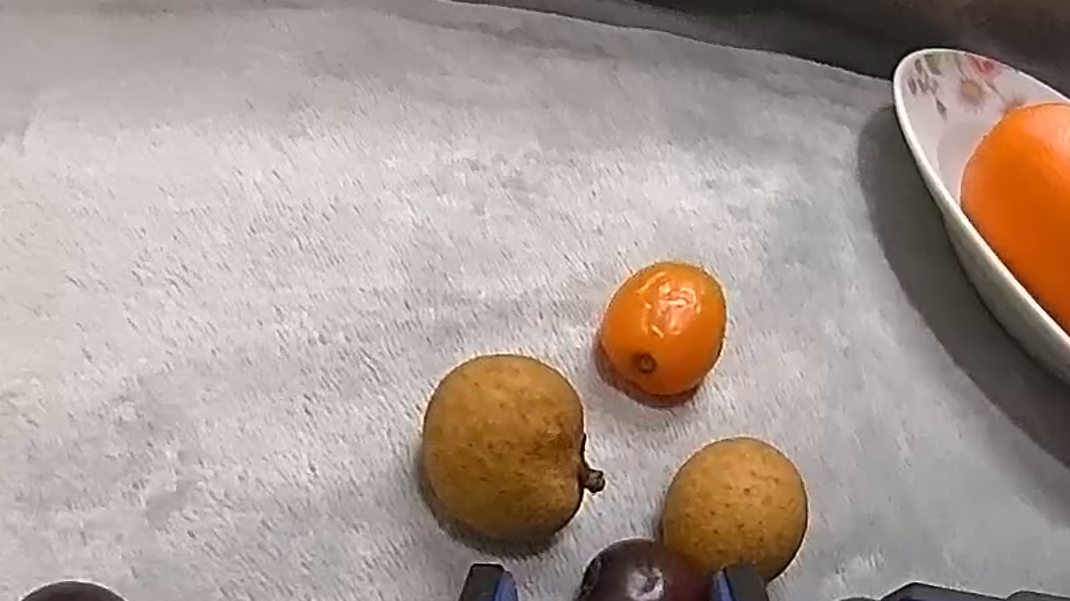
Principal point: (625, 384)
Using a camera-centered coordinate system with x right, y up, z backward, where is the kumquat, in inches?
[0.3, 0.4, -5.9]

